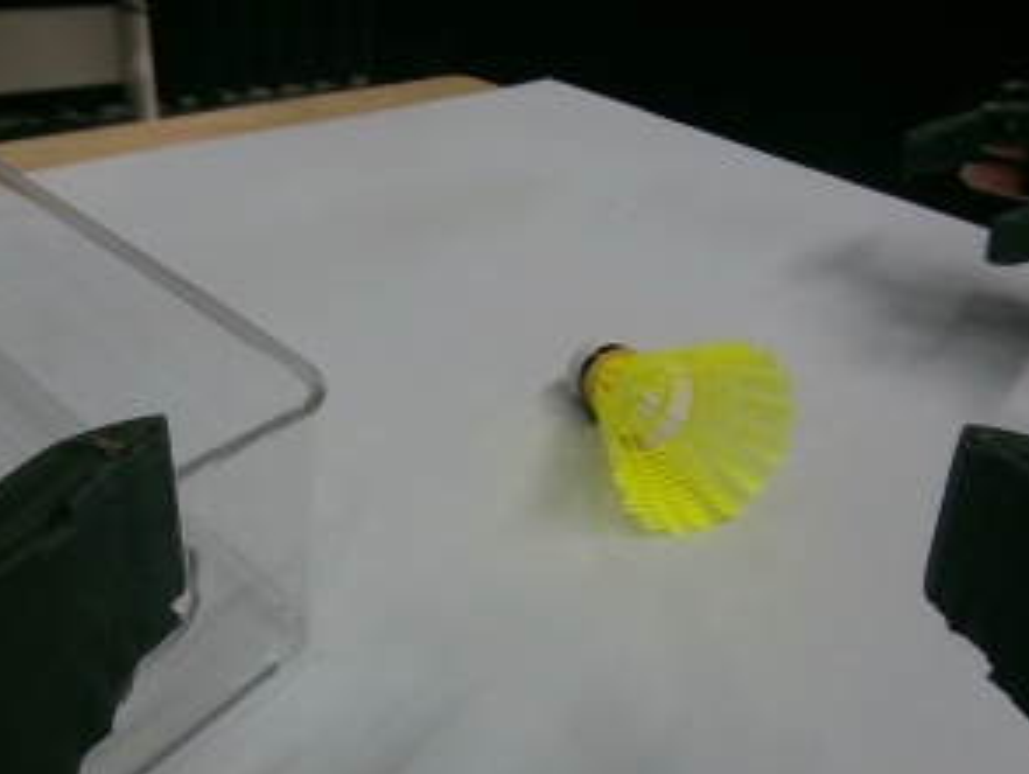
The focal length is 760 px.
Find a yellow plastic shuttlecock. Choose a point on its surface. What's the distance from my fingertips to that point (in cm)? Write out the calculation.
Where the fingertips would meet: at (551, 434), depth: about 11.2 cm
Yellow plastic shuttlecock: at (691, 404), depth: about 27.1 cm
Ahead = object depth - fingertip depth = 27.1 - 11.2 = 15.9 cm
Right of the fingertips: about 6.4 cm
Down from the fingertips: about -0.8 cm
Distance = sqrt(ahead^2 + right^2 + down^2) = sqrt(15.9^2 + 6.4^2 + (-0.8)^2) = 17.2 cm
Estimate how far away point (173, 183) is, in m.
0.397
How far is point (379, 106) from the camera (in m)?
0.564
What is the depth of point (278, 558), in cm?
16.2
